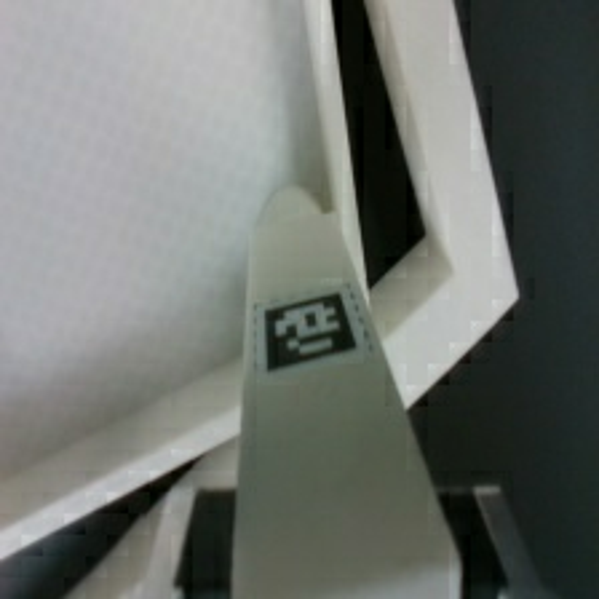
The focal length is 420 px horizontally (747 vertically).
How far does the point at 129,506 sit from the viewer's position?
0.198 m

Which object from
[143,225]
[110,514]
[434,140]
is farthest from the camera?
[110,514]

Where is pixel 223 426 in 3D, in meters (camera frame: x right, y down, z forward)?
(-0.033, 0.030, 0.172)

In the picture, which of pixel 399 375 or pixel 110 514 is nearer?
pixel 399 375

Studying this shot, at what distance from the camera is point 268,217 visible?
0.170 metres

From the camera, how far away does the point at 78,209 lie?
17.0 cm

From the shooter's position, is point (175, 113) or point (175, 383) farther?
point (175, 383)

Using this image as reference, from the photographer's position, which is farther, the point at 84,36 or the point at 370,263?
the point at 370,263

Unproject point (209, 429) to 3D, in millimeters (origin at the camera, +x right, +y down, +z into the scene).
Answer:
(-38, 31, 172)

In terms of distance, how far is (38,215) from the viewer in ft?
0.556

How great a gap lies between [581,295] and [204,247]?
0.174 m

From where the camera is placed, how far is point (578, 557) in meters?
0.231

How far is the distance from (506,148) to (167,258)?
0.147 metres

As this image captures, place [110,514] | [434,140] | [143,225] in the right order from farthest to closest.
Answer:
[110,514] → [143,225] → [434,140]

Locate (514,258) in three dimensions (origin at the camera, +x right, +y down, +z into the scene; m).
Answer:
(0.096, -0.009, 0.192)

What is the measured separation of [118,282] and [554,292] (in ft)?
0.641

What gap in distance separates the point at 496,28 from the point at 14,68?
18.7cm

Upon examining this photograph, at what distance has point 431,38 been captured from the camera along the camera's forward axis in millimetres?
144

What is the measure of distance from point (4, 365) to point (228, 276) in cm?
9.8

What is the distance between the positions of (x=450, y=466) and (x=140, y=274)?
15.5 centimetres

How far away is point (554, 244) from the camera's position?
0.193m

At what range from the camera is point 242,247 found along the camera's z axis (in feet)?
0.585

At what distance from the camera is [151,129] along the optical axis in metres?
0.166
